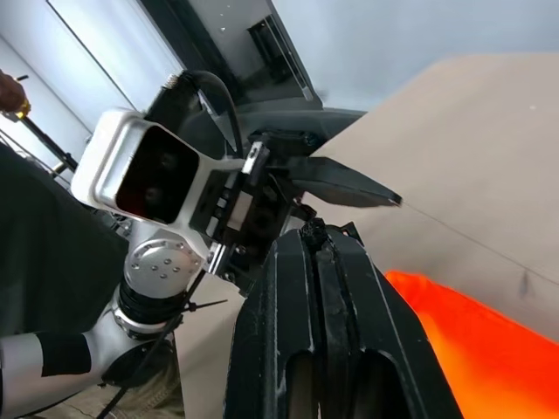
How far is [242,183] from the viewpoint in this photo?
0.179 m

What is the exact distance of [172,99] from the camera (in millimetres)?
172

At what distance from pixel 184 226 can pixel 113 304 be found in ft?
0.642

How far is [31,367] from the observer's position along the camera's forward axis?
0.934 feet

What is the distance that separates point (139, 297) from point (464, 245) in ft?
1.093

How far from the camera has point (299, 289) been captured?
0.217 ft

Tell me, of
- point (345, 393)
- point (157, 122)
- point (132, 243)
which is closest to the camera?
point (345, 393)

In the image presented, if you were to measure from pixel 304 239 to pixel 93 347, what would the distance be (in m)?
0.319

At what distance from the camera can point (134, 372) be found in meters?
0.336

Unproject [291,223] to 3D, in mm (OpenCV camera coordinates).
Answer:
(9, 8, 194)

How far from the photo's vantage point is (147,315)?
308mm

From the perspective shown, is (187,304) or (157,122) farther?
(187,304)

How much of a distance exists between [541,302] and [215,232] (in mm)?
291

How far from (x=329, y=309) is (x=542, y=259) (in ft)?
1.142

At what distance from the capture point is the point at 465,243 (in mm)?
373

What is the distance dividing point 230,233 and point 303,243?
0.099 meters

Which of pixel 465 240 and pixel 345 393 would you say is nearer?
pixel 345 393

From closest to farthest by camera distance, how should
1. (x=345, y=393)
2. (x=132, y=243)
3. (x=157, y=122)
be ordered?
(x=345, y=393) < (x=157, y=122) < (x=132, y=243)

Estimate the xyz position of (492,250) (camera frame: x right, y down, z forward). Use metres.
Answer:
(0.222, 0.043, 0.350)

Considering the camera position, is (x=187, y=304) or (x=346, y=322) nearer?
(x=346, y=322)

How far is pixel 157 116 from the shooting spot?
16.9cm

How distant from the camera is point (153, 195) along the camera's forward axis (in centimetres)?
16.3

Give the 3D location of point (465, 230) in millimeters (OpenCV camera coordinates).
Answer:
(214, 24, 385)
